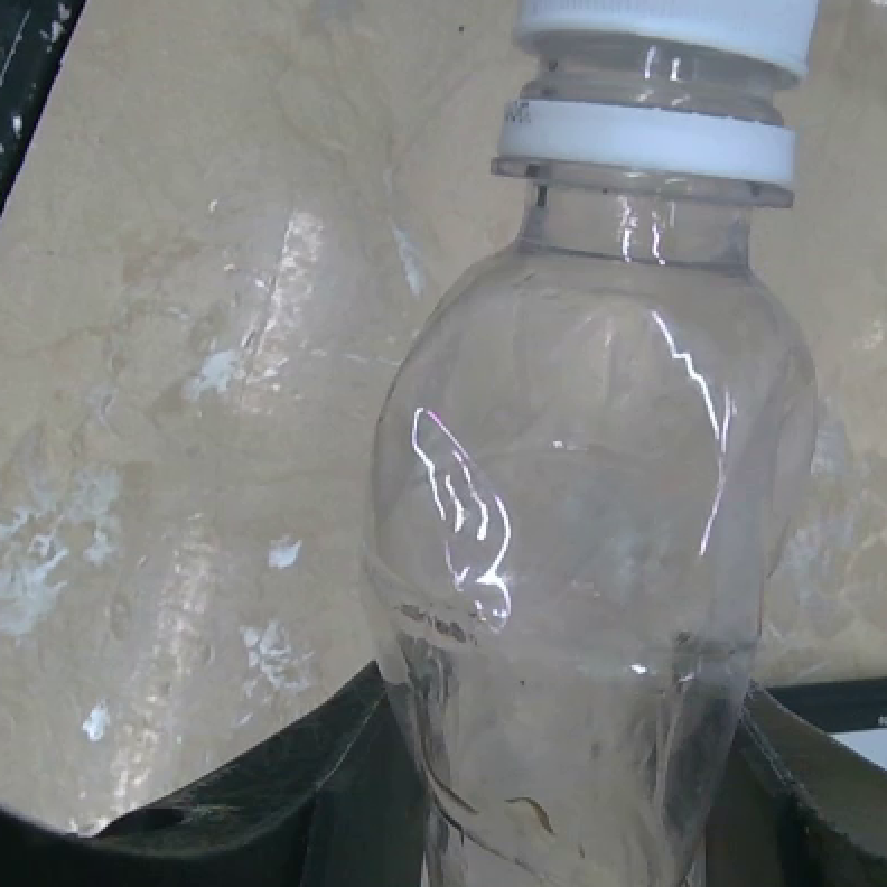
(1) What is the true length of the white bottle cap at (576, 133), not its size in pixels?
Solution: Approx. 28 millimetres.
